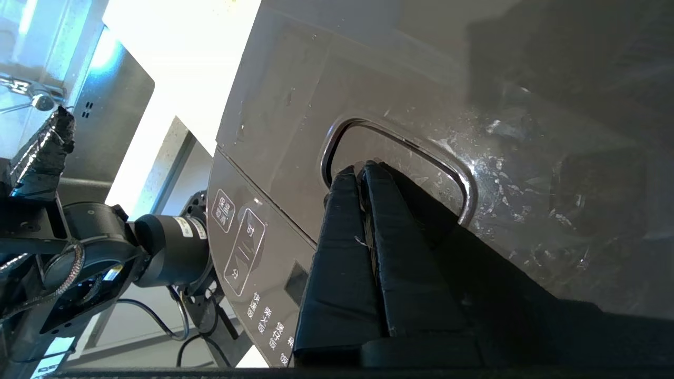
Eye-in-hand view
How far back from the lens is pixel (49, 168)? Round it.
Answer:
around 11in
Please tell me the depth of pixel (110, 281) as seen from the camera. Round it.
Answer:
around 14in
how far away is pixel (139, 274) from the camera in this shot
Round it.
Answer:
around 15in
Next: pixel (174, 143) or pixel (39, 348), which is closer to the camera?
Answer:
pixel (39, 348)
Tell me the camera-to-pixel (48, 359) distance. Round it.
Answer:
around 15in
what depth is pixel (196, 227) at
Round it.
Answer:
around 17in
